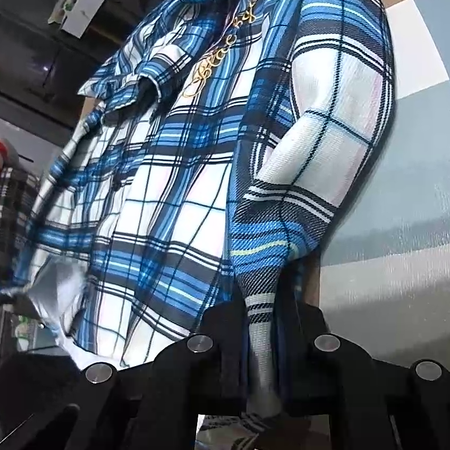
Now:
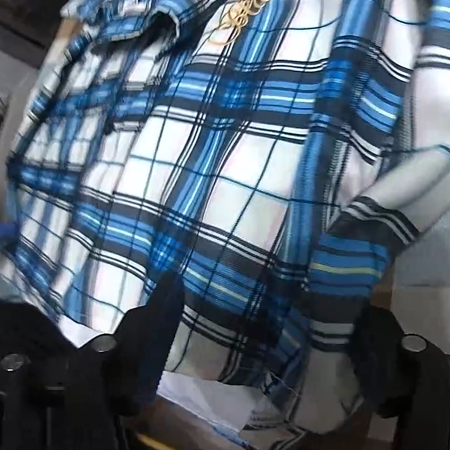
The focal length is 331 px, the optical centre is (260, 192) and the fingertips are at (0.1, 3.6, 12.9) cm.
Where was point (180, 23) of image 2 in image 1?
[159, 84]
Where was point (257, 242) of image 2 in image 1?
[212, 251]
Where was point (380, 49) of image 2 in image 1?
[289, 62]
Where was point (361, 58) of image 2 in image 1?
[277, 74]
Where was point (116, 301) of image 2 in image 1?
[117, 326]
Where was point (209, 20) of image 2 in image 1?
[186, 79]
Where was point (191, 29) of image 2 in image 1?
[171, 88]
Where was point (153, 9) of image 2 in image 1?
[139, 76]
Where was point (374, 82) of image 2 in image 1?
[288, 90]
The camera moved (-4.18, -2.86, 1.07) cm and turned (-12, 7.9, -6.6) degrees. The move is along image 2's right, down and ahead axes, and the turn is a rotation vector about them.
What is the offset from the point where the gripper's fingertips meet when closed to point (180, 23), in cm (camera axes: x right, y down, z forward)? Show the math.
In image 1: (159, 84)
Lens distortion: noticeable, but triangulation still works here
Corrected for the turn = (159, 84) rotated by (12, -7.9, 6.6) degrees = (113, -25)
Disparity in x = 113 − 180 = -67 px
Pixels from centre = 113 − 260 = -147 px
Depth = (focal length × move right − pixels from centre × move ahead) / disparity = (331 × (-4.18) − (-147) × 1.07) / (-67) = (-1383.58 − (-157.29)) / (-67) = -1226.29 / (-67) = 18.3 cm
Right of the camera ≈ -5.0 cm
Down from the camera ≈ -10.6 cm
Offset = (right, down, depth) − fingertips = (-5.0, -10.6, 18.3) − (0.1, 3.6, 12.9) = (-5.1, -14.2, 5.4) cm
Would closing now pinch that exact spot? no
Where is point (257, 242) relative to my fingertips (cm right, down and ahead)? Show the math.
In image 1: (212, 251)
Lens distortion: small
Corrected for the turn = (212, 251) rotated by (12, -7.9, 6.6) degrees = (162, 173)
Disparity in x = 162 − 257 = -95 px
Pixels from centre = 162 − 260 = -98 px
Depth = (focal length × move right − pixels from centre × move ahead) / disparity = (331 × (-4.18) − (-98) × 1.07) / (-95) = (-1383.58 − (-104.86)) / (-95) = -1278.72 / (-95) = 13.5 cm
Right of the camera = (x − centre x) × depth / focal length = (257 − 260) × 13.5 / 331 = -0.1 cm
Down from the camera = (y − centre y) × depth / focal length = (242 − 192) × 13.5 / 331 = 2.0 cm
Offset = (right, down, depth) − fingertips = (-0.1, 2.0, 13.5) − (0.1, 3.6, 12.9) = (-0.2, -1.6, 0.6) cm
Would closing now pinch that exact spot? maybe
